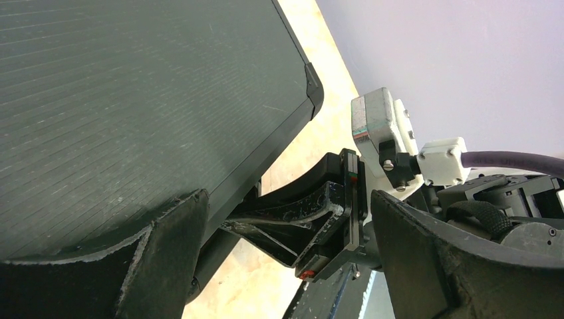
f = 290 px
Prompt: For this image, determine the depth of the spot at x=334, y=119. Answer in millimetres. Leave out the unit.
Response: 517

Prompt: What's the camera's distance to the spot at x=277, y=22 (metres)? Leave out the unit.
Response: 0.261

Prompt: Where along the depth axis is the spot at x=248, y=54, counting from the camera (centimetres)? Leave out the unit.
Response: 21.5

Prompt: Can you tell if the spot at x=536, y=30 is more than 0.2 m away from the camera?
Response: Yep.

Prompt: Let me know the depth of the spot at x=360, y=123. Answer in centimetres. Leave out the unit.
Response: 16.1

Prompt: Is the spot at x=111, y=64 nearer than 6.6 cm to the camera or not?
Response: Nope.

